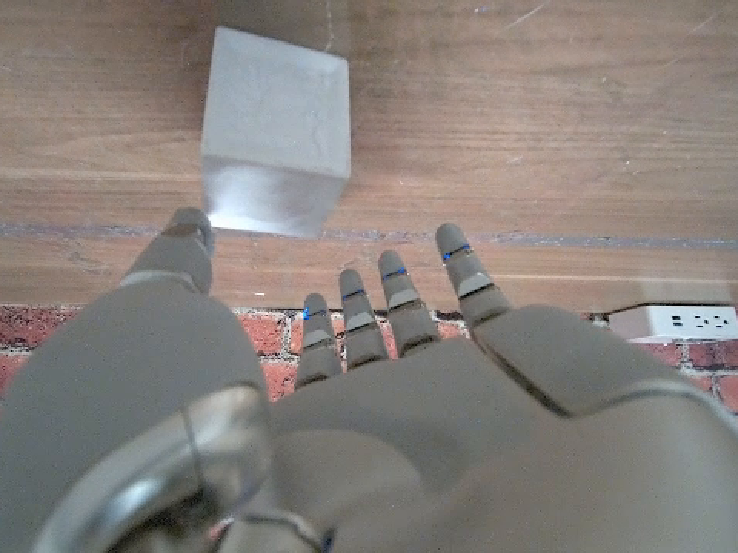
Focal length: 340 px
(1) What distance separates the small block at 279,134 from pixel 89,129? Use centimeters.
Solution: Straight line: 12.3 centimeters.
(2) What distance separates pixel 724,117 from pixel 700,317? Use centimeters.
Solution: Straight line: 49.1 centimeters.
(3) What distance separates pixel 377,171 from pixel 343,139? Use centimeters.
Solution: Straight line: 8.6 centimeters.
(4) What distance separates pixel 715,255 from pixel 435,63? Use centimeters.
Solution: Straight line: 39.5 centimeters.
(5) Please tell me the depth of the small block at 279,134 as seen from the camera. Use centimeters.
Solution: I'd estimate 12.1 centimeters.
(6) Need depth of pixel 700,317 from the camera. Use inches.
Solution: It's about 22.2 inches away.
